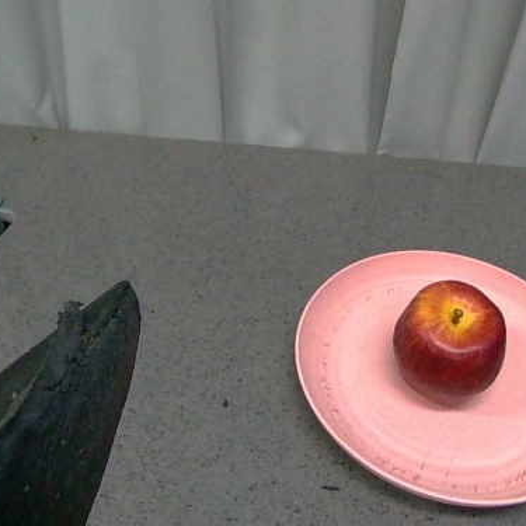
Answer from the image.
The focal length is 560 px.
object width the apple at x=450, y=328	7.4 cm
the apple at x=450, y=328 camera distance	37.8 cm
